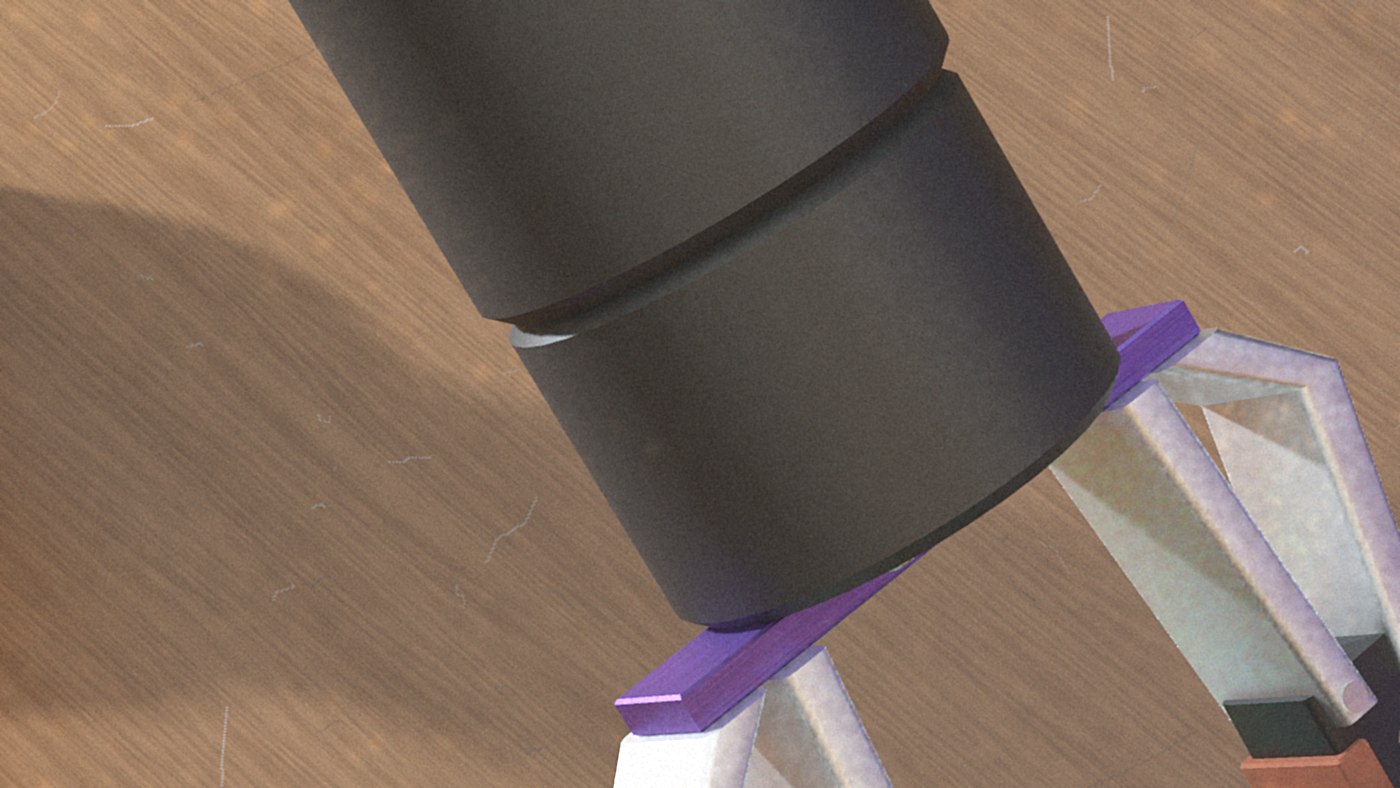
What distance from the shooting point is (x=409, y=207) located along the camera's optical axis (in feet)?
3.596

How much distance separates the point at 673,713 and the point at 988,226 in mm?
77

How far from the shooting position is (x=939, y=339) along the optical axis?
1.951 ft

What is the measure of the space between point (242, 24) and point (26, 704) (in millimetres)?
203

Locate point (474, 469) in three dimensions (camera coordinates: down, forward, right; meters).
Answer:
(0.017, 1.049, -0.052)

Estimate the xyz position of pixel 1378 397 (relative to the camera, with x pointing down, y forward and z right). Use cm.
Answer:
(0.1, 105.5, 15.7)

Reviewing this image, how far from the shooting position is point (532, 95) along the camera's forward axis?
0.583 meters

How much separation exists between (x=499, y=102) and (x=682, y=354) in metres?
0.041

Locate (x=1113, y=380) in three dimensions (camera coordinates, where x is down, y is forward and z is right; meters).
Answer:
(-0.002, 0.615, 0.056)

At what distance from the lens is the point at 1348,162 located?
3.601ft

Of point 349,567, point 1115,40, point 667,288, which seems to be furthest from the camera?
point 1115,40

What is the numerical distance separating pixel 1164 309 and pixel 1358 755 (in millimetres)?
69

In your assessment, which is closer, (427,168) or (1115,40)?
(427,168)

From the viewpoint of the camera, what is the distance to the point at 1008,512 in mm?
1038

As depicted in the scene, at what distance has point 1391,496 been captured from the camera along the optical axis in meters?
1.038

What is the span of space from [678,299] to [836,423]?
26mm

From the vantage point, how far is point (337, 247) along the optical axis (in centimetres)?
108.9

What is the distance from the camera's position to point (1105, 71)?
1.117 m

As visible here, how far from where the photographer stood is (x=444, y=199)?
0.600 meters

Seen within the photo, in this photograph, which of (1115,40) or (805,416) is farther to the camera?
(1115,40)

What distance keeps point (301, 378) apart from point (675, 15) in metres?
0.496

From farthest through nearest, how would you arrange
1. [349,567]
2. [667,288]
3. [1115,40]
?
[1115,40] → [349,567] → [667,288]

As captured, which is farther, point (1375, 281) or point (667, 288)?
point (1375, 281)
